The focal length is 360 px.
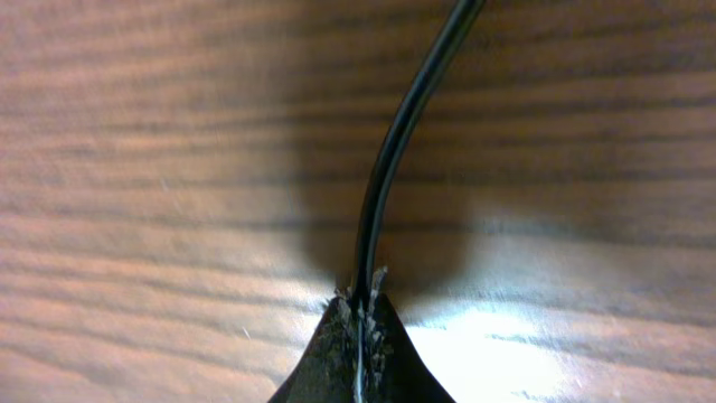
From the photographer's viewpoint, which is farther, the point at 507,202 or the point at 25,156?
the point at 25,156

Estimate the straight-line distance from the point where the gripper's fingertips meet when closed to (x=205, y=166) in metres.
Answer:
0.06

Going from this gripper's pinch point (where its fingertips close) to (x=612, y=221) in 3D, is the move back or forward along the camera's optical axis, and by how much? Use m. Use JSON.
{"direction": "back", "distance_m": 0.017}

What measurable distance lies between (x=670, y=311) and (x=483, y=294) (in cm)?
4.1

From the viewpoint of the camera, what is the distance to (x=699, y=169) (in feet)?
0.23

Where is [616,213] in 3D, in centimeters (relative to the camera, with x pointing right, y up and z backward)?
(5.6, -0.3, -7.7)

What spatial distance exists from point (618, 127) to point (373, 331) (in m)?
0.06

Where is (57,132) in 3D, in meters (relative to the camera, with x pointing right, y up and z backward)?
(-0.085, 0.019, -0.103)

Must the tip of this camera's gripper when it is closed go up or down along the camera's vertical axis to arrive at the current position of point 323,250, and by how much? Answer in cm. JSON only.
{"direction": "up", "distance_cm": 2.1}

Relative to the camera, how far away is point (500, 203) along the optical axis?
0.08 meters

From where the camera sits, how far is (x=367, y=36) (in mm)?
77

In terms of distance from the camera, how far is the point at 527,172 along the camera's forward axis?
7.9cm

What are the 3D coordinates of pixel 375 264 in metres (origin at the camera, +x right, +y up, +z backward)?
(0.005, -0.017, -0.094)

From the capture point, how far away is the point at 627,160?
2.90 inches

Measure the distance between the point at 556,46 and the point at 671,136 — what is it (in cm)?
2.9

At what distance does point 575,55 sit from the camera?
7.0 cm

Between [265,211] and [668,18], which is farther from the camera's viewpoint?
[265,211]

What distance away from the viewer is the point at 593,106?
7.2cm

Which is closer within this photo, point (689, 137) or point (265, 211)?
point (689, 137)

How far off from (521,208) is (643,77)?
33 millimetres

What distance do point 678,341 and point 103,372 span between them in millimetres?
180

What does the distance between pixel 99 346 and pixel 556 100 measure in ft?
0.54

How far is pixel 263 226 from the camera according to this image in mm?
98

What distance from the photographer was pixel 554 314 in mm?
88

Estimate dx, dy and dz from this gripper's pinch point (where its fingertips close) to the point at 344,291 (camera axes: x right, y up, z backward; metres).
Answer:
(-0.003, 0.010, -0.004)
